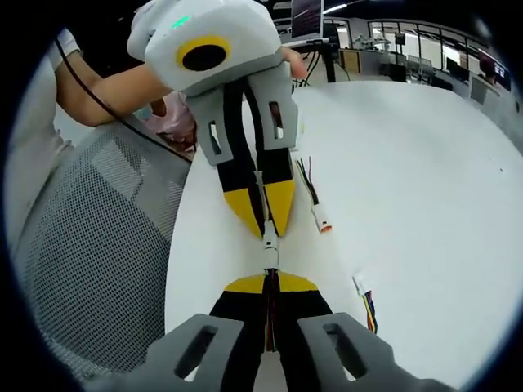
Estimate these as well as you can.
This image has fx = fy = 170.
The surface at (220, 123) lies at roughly 12 cm from the camera.
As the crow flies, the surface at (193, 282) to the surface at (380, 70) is 523 cm.
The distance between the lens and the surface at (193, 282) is 14 cm.
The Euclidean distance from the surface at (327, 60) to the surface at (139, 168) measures 71 cm.
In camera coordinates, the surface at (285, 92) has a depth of 10 cm.
